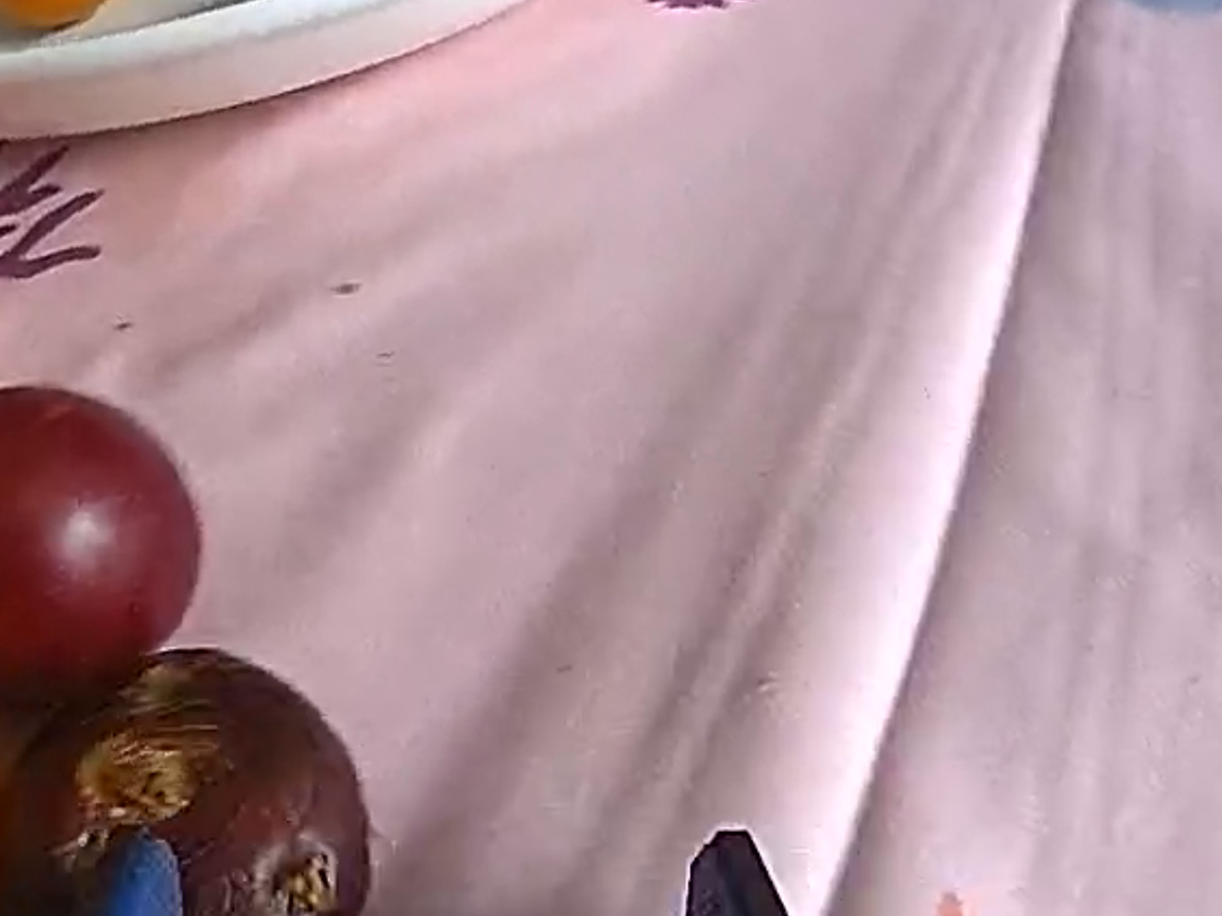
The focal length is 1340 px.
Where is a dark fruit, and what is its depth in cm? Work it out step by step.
Position in the image: (207, 797)
Edges: (6, 766), (371, 887)
Size in the image = √((371 - 6)² + (887 - 766)²) = 385 px
Actual size ≈ 4.1 cm
Depth = focal length × actual size / size in the image = 1340 × 4.1 / 385 = 14.3 cm
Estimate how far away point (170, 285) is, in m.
0.221
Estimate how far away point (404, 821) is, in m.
0.148
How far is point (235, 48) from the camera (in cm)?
21.1
